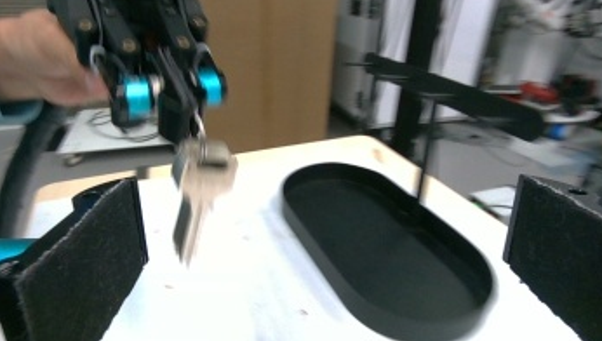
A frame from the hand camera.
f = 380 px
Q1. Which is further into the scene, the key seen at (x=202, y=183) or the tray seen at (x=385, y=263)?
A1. tray

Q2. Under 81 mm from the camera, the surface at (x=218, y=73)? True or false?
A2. False

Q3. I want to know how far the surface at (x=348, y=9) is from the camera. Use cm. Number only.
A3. 226.7

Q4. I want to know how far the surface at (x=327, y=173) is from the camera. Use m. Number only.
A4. 0.565

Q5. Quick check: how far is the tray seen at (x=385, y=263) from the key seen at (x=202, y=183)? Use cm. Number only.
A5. 31.7

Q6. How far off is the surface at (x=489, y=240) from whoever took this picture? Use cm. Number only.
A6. 46.1

